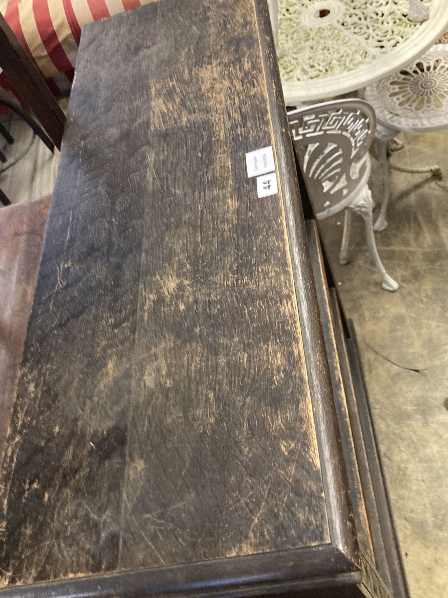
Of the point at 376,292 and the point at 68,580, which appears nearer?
the point at 68,580

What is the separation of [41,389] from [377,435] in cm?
121

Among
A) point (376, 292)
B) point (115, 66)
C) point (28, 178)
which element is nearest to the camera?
point (115, 66)

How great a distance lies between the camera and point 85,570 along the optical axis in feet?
1.74

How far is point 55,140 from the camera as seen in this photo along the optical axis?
4.35 ft

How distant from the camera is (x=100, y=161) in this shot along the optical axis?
0.87 meters

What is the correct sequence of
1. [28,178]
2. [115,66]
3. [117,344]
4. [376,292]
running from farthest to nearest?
1. [28,178]
2. [376,292]
3. [115,66]
4. [117,344]

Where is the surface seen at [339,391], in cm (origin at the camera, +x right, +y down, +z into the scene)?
(23, 19, 101)

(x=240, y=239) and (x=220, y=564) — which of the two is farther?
(x=240, y=239)

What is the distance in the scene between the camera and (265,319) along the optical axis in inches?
24.5

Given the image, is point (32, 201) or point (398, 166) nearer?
point (32, 201)

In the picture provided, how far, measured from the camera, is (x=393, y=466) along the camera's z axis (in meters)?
1.53

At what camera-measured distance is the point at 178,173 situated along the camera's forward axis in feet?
2.63

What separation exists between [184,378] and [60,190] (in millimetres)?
442

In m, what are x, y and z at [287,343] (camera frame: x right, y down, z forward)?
(0.07, 0.05, 0.60)

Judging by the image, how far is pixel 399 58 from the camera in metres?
1.52

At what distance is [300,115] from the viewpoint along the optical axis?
133cm

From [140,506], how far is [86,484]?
75 millimetres

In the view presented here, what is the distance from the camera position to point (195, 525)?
0.52 meters

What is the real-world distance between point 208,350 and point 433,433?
1.19 meters

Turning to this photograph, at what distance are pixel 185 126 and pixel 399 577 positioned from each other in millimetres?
1208

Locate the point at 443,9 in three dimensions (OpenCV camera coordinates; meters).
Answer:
(0.68, -0.89, 1.57)

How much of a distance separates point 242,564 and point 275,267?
348 millimetres
